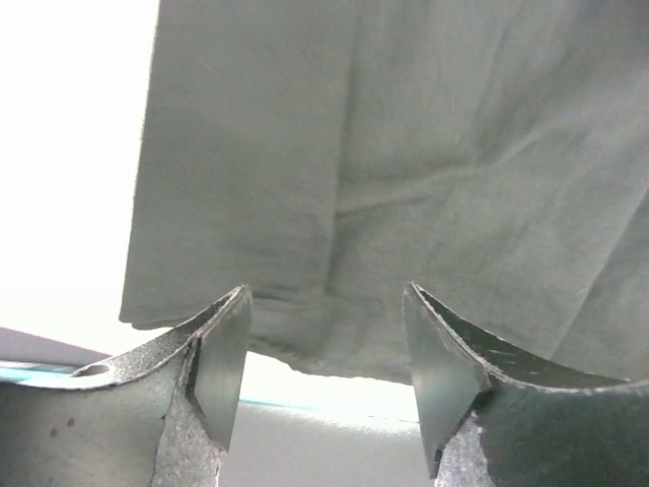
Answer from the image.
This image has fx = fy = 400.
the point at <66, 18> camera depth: 18.5 cm
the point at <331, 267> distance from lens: 22.2 cm
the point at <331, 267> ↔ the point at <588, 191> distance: 14.1 cm
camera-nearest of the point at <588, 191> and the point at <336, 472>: the point at <588, 191>
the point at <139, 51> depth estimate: 18.8 cm
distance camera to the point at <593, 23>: 17.9 cm
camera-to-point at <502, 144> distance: 19.8 cm
